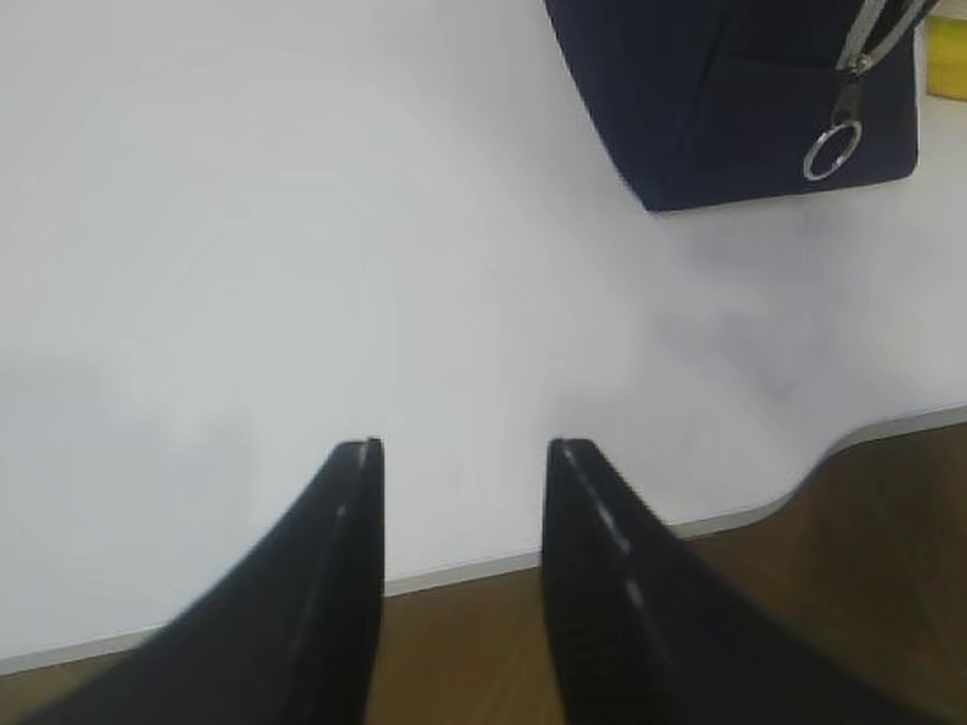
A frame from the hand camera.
What is the forward (approach-axis) distance from the jaw tips to the bag located at (734, 21) (inches)? Return JSON.
Answer: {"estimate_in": 9.6}
How much do I need to move up or down, in my own frame, to center the gripper on the bag located at (734, 21) (inches)? Return JSON. Positive means down.
Answer: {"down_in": -1.9}
If the gripper were to line up with the bag located at (734, 21), would it shift left or right? Return JSON.
Answer: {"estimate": "right"}
